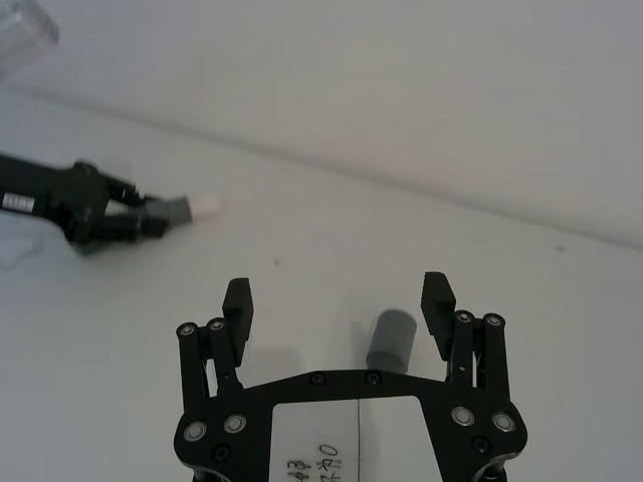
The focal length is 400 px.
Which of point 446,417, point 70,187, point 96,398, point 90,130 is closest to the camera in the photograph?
point 446,417

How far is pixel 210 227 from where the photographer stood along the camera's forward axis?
0.35m

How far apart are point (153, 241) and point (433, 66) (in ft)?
0.91

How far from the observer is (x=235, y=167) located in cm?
41.8

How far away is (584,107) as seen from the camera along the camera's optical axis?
309 millimetres

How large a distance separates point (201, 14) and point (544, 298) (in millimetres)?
400

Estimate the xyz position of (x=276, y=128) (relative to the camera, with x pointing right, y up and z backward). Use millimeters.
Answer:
(-51, 124, -431)

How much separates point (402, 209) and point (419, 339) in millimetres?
144

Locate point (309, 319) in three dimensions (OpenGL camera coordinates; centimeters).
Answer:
(-1.0, -5.7, -28.4)

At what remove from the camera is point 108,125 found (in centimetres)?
47.5

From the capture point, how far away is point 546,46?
0.29m

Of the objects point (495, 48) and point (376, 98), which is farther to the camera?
point (376, 98)

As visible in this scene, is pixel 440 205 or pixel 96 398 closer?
pixel 96 398

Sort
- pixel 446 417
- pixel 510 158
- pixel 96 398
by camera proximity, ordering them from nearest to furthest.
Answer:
pixel 446 417 < pixel 96 398 < pixel 510 158

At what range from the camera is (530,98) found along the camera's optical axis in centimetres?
31.9

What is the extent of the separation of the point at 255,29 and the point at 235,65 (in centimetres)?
4.6

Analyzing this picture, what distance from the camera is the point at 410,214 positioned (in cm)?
37.4

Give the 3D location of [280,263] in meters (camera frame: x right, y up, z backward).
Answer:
(-0.035, -0.018, -0.321)

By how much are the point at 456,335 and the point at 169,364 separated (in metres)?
0.19

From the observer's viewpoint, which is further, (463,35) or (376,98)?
(376,98)

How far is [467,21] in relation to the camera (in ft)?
0.98

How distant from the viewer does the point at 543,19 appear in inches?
11.11

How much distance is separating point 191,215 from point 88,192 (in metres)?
0.08
